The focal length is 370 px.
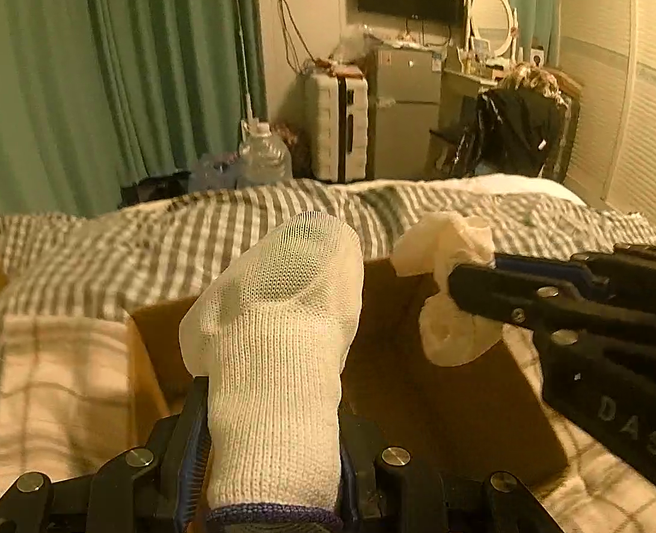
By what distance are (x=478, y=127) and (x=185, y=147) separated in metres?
1.671

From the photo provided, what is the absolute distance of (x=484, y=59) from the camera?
78.26 inches

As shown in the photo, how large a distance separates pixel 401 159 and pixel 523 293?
205.7 centimetres

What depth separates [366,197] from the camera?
55.2cm

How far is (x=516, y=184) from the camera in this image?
77.7cm

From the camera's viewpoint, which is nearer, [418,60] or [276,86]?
[418,60]

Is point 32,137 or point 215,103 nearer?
point 32,137

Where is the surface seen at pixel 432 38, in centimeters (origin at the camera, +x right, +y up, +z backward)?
(73.5, 146.8, -200.8)

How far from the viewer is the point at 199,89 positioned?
1.923 metres

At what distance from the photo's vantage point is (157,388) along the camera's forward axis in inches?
8.71

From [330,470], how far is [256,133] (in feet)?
5.617

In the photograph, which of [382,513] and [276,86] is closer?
[382,513]

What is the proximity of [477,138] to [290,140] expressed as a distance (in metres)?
1.015

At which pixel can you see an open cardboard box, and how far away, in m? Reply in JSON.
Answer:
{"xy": [454, 394], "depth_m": 0.262}

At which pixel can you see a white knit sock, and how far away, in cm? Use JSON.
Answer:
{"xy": [279, 346], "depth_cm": 9.5}

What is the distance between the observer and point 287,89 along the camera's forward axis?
2058 millimetres

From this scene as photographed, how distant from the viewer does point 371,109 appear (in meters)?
1.871

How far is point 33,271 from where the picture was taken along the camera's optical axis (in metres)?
0.302

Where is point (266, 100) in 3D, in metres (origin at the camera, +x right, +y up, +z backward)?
(-0.341, 1.014, -2.068)
